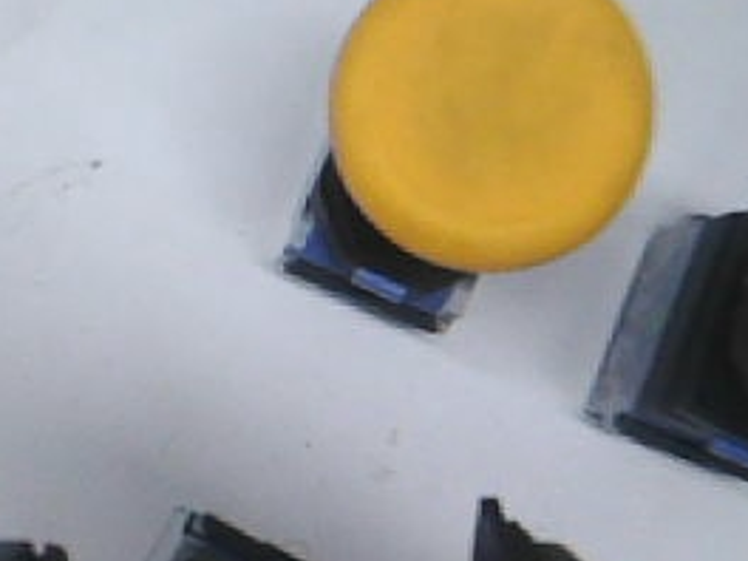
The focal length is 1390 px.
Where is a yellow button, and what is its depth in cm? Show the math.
Location: (491, 89)
Edges: (332, 109), (650, 109)
Size in pixels = 650 - 332 = 318 px
Actual size ~ 3.7 cm
Distance from the camera = focal length * actual size / size in pixels = 1390 * 3.7 / 318 = 16.2 cm
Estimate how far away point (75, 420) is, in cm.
23.0
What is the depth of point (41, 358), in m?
0.230
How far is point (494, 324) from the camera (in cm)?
23.6
